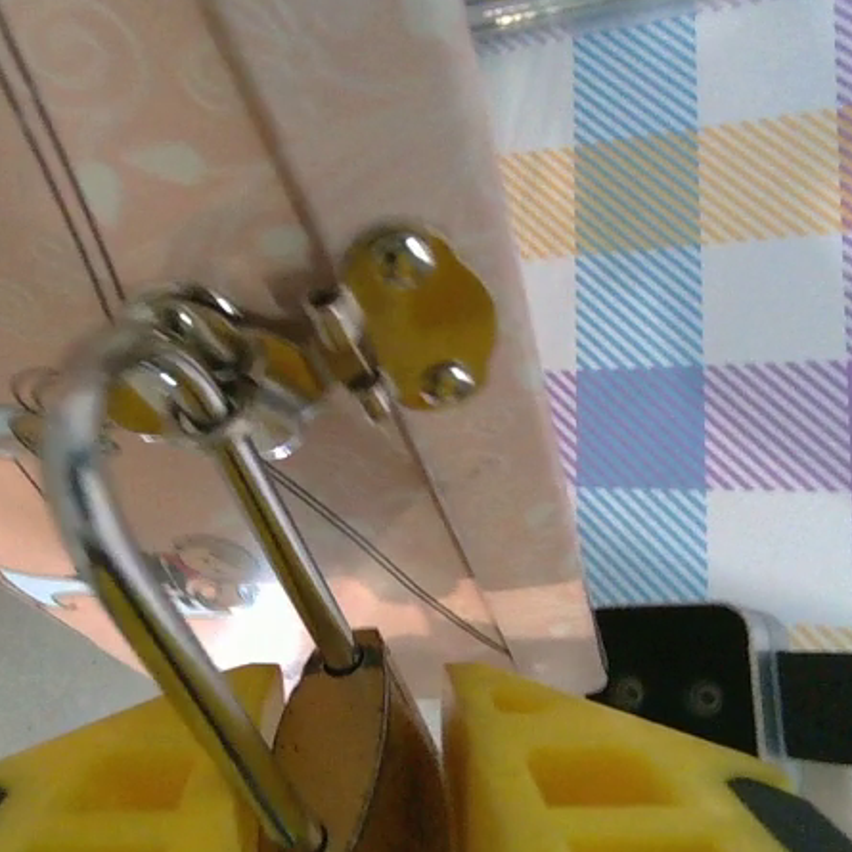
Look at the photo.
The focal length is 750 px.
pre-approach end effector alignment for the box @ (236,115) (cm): 1 to the left, 7 up
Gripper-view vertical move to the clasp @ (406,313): up
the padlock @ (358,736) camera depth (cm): 8
